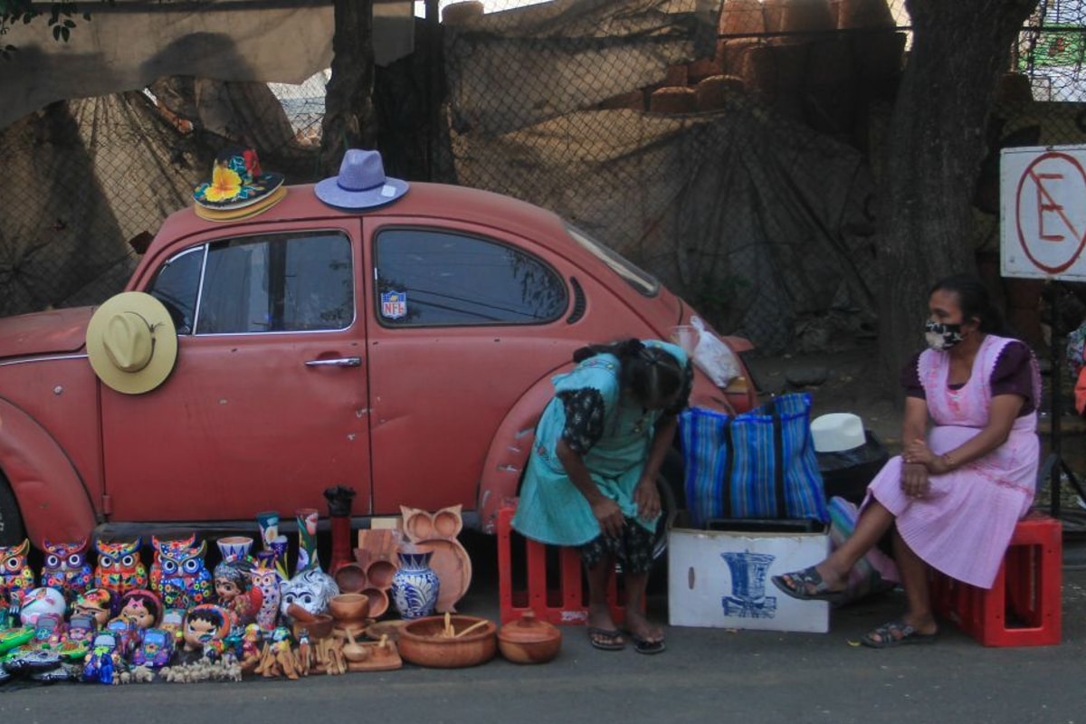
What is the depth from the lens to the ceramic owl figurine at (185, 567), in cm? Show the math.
Opposite edges: (182, 537), (182, 609)
True size across the line of sight ≈ 30.4 cm
Size in pixels = 609 − 537 = 72 px
Focal length ≈ 1310 px
Distance = focal length × true size ÷ size in pixels = 1310 × 30.4 ÷ 72 = 553.1 cm
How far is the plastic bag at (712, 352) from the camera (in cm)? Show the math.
Opposite edges: (690, 320), (741, 374)
True size across the line of sight ≈ 34.3 cm
Size in pixels = √((741 − 690)² + (374 − 320)²) = 74 px
Distance = focal length × true size ÷ size in pixels = 1310 × 34.3 ÷ 74 = 607.2 cm
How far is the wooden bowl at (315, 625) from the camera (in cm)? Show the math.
Opposite edges: (292, 625), (333, 629)
True size across the line of sight ≈ 16.7 cm
Size in pixels = √((333 − 292)² + (629 − 625)²) = 41 px
Distance = focal length × true size ÷ size in pixels = 1310 × 16.7 ÷ 41 = 533.6 cm
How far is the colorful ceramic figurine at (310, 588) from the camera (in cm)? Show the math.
Opposite edges: (280, 590), (339, 591)
True size across the line of sight ≈ 24.8 cm
Size in pixels = √((339 − 280)² + (591 − 590)²) = 59 px
Distance = focal length × true size ÷ size in pixels = 1310 × 24.8 ÷ 59 = 550.6 cm
